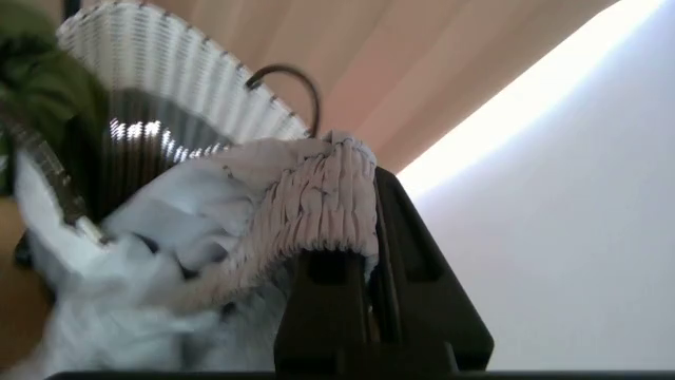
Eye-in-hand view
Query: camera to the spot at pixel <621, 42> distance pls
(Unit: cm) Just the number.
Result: 61.5
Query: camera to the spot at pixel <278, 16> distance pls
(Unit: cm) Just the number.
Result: 70.3
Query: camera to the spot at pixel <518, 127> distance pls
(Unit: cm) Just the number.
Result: 73.4
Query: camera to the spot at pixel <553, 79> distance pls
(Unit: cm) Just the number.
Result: 69.5
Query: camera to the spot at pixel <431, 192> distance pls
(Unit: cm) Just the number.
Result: 89.0
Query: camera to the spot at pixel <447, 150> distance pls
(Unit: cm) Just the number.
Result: 87.5
